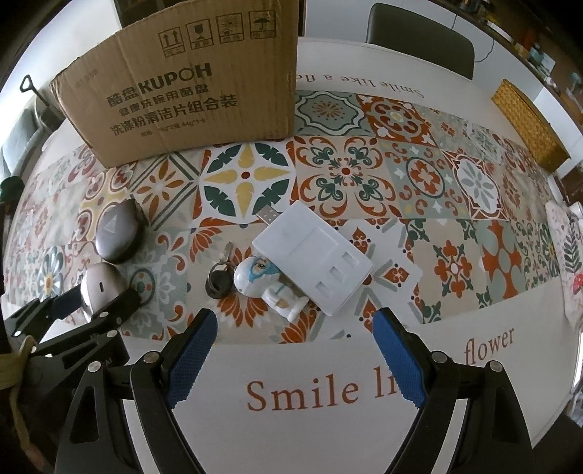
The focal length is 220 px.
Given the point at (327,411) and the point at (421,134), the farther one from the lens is the point at (421,134).
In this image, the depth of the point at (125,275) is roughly 0.15 m.
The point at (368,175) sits 0.19 m from the camera.
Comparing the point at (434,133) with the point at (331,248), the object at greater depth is the point at (434,133).
